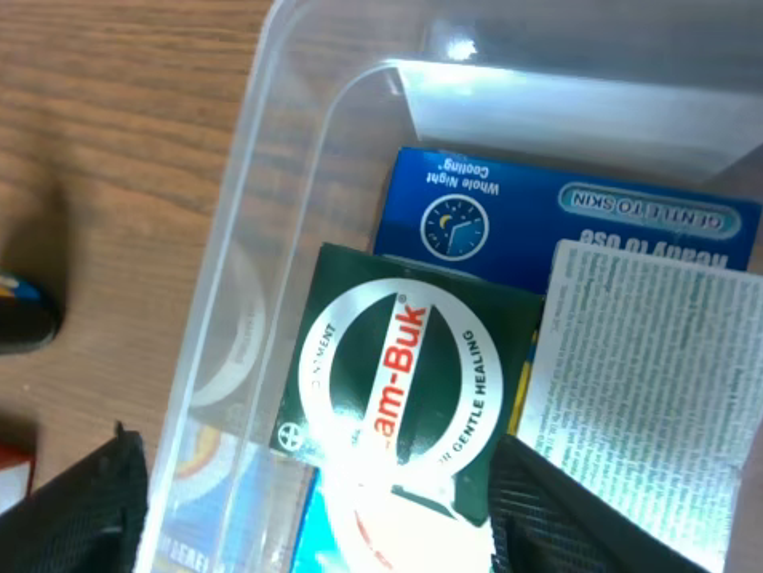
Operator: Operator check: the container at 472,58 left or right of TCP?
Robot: The container at 472,58 is positioned to the gripper's right.
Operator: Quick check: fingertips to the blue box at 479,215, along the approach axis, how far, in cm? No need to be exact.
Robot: The remaining forward travel before the fingers are even with the blue box at 479,215 is 8 cm.
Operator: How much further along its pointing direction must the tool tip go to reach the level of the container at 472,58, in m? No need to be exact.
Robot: The approach depth from the fingertips to the container at 472,58 is about 0.06 m.
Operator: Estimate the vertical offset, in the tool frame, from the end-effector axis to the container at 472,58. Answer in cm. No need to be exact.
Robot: The TCP, moving up or down in the gripper's own frame to center on the container at 472,58, needs to go 7 cm up.
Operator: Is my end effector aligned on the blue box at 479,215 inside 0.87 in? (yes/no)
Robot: no
